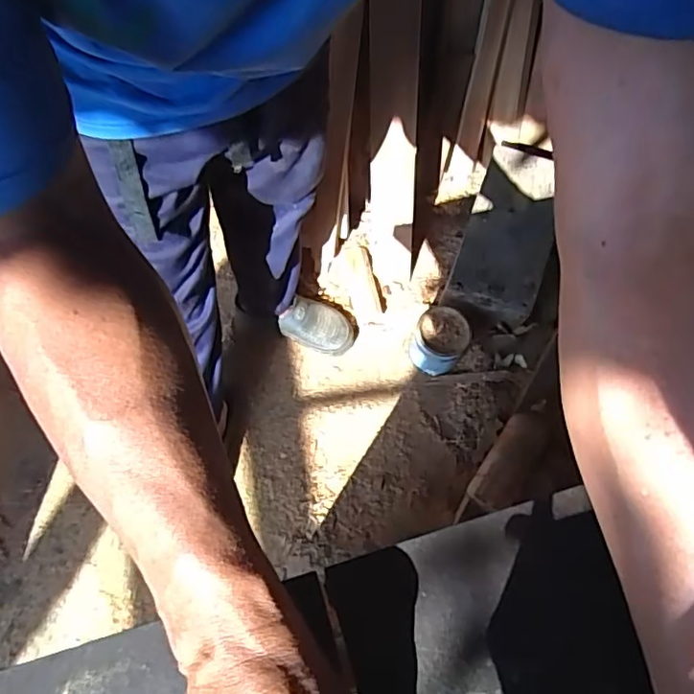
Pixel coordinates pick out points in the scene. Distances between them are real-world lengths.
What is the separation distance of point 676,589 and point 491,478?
2.831ft

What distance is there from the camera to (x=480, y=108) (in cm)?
137.0

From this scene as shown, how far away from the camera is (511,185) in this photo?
4.114 feet

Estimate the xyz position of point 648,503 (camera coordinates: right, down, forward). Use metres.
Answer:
(0.120, 0.062, 0.225)

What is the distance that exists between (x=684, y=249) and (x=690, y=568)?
123mm

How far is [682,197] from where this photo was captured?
21.4cm

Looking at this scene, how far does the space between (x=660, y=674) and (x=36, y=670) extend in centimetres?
28.5

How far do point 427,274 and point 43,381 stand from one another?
46.08 inches

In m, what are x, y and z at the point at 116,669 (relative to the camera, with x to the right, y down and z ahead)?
(-0.112, 0.157, 0.275)

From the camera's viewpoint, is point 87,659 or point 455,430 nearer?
point 87,659

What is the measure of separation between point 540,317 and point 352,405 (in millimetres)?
485

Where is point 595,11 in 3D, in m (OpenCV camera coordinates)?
(0.095, -0.128, 0.215)

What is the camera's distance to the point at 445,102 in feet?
4.32

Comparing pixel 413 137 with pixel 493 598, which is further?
pixel 413 137

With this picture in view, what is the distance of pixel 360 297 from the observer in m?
1.33

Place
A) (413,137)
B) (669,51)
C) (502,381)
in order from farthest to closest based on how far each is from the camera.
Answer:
(502,381)
(413,137)
(669,51)

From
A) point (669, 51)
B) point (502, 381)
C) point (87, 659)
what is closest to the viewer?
point (669, 51)

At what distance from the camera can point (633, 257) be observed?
0.740 feet

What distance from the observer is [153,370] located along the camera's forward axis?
27.3cm

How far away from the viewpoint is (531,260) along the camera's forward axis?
118.4cm

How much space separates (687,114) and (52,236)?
0.916 ft

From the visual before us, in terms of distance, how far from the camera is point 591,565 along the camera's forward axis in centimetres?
31.0

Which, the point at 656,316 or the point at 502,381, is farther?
the point at 502,381
